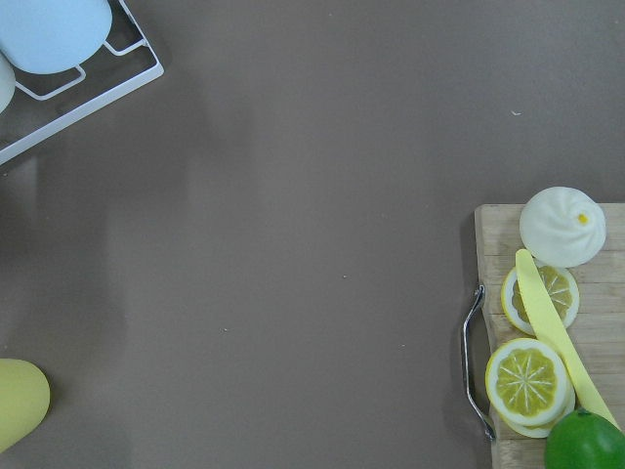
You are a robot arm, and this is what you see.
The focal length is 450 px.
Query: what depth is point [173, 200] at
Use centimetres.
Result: It's about 36 centimeters away.
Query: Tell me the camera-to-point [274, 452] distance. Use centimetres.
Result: Its depth is about 33 centimeters.
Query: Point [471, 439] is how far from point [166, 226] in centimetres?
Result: That's roughly 28 centimeters.
